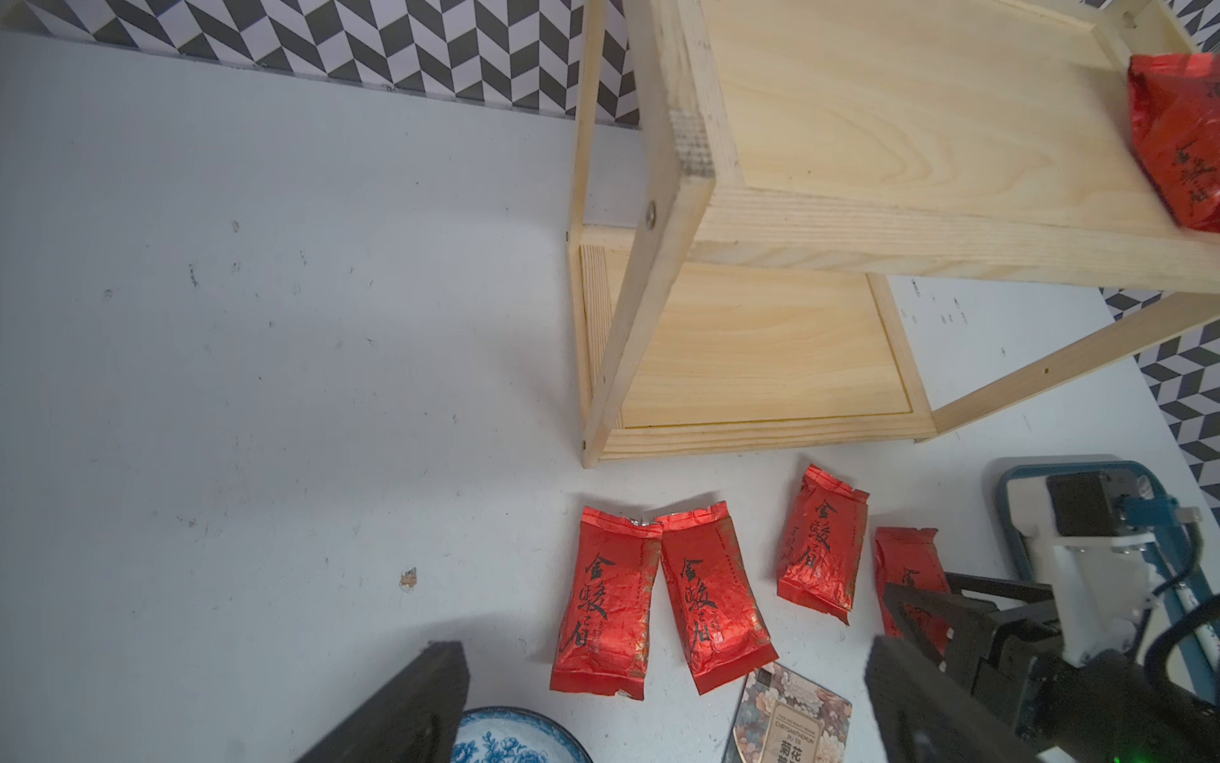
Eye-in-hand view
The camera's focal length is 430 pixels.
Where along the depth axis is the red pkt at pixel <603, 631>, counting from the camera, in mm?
250 millimetres

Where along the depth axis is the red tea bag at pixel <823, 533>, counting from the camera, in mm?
303 millimetres

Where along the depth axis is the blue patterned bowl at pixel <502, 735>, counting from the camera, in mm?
227 millimetres

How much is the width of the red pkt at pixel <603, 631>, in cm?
4.8 centimetres

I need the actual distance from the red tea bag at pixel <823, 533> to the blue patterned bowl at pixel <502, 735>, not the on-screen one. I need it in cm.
23.2 centimetres

